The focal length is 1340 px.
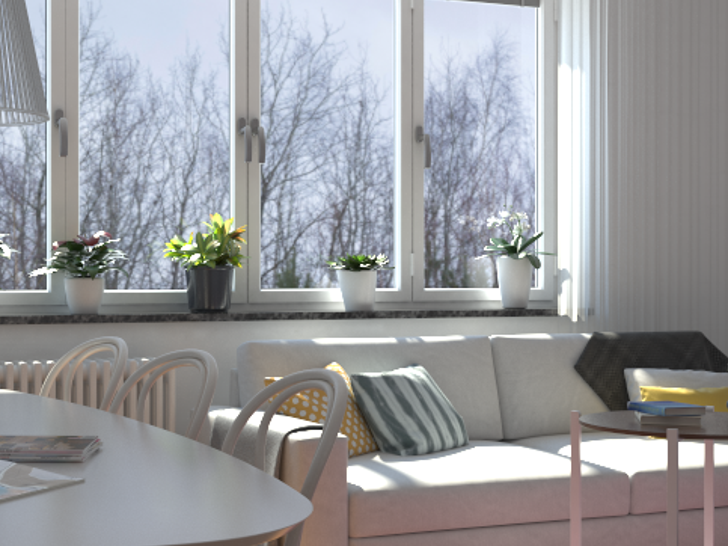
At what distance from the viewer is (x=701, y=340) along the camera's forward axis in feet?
18.9

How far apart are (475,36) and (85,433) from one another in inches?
147

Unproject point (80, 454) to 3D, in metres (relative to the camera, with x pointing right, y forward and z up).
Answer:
(-0.48, 2.21, -0.31)

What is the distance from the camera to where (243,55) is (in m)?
5.37

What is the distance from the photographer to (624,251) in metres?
5.87

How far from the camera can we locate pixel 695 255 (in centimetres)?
606

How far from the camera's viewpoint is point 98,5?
16.8ft

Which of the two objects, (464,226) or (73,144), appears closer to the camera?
(73,144)

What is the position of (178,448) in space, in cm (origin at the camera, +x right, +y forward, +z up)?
(-34, 241, -32)

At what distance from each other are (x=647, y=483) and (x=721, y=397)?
2.49 ft

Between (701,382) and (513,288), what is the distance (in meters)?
0.86

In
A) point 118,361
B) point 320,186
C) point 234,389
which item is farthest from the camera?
point 320,186

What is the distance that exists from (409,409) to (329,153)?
1.37 metres

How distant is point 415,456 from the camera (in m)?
4.57

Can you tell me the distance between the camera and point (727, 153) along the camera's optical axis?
20.1ft

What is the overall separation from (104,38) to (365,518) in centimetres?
221

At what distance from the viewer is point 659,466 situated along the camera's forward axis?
4651 mm

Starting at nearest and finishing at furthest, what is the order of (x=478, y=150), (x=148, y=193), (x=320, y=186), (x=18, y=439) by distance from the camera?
1. (x=18, y=439)
2. (x=148, y=193)
3. (x=320, y=186)
4. (x=478, y=150)

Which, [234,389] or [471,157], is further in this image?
[471,157]

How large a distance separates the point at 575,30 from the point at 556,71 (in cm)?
37

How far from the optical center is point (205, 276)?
5066 mm

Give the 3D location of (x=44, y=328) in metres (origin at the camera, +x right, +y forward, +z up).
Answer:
(-1.16, 4.77, -0.20)

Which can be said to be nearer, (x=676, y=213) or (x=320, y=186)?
(x=320, y=186)
